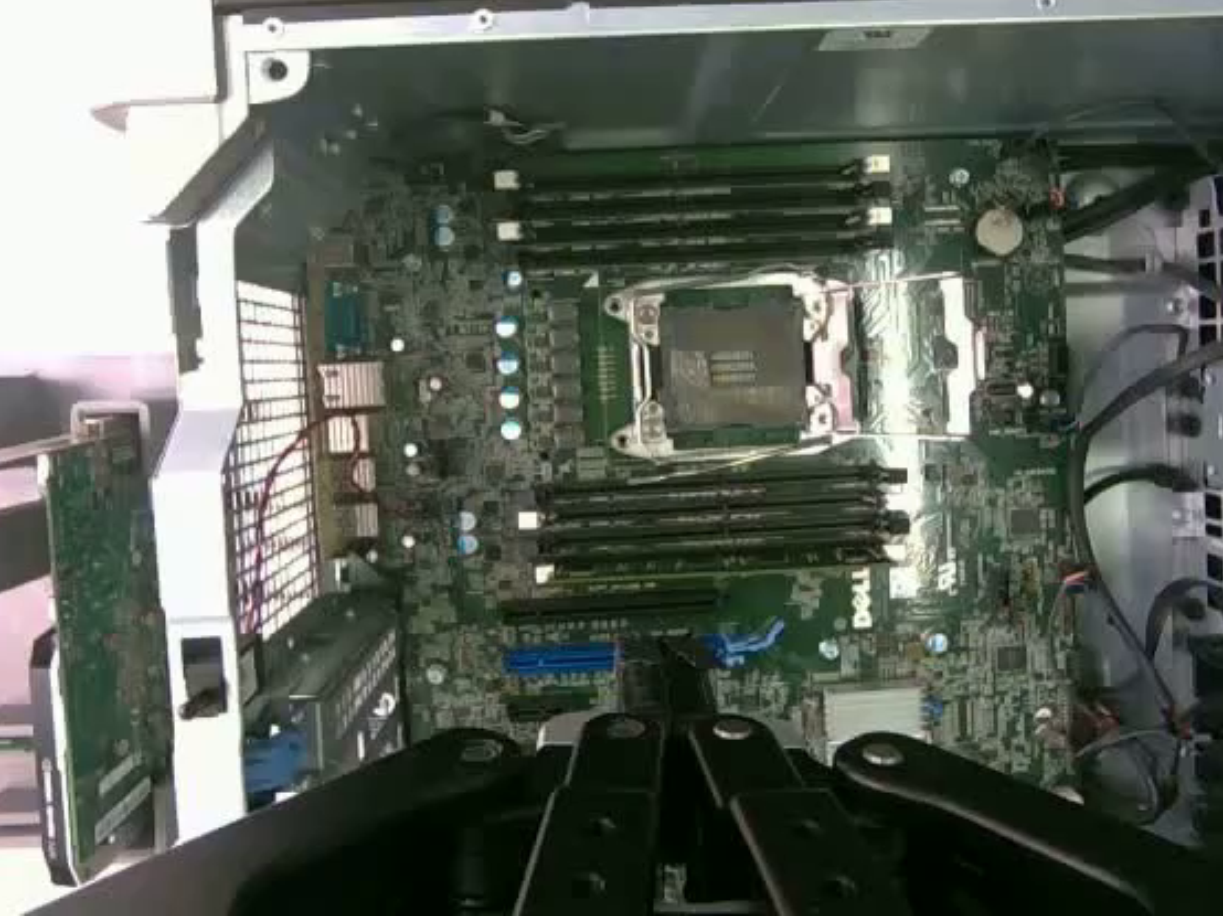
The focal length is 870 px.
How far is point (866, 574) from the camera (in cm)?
36.5
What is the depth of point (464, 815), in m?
0.093
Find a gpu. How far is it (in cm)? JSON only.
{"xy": [104, 632], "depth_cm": 31.3}
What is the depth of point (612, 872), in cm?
7.5
